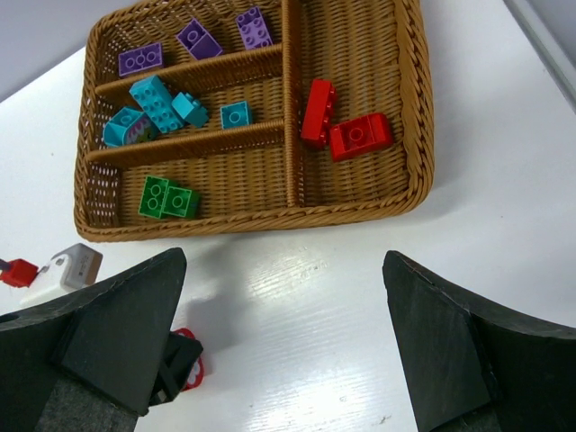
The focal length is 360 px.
distance from the green brick at [168, 199] to the brown woven wicker tray at [416, 135] is roughly 27.6 cm
The green brick at [168, 199] lies at roughly 40.8 cm from the camera.
Of the point at [48, 121] and the point at [361, 331], the camera is closer to the point at [361, 331].
The point at [389, 241] has a depth from the camera of 35.2 cm.
Measured point to point, the point at [62, 292] and the point at [361, 331] are 26.2 cm apart.
